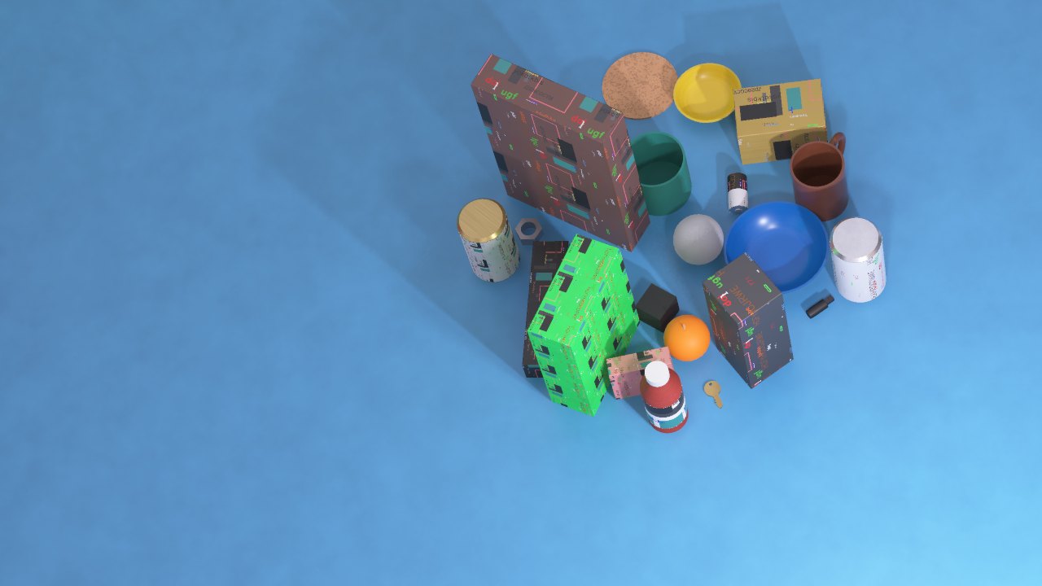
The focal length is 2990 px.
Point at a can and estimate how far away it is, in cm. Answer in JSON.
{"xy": [488, 239], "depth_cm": 387.4}
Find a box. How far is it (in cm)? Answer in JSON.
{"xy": [748, 320], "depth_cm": 369.3}
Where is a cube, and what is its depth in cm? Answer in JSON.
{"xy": [657, 308], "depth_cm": 388.2}
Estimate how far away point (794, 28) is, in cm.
408.6
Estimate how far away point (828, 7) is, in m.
4.092
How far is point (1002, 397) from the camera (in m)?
3.792
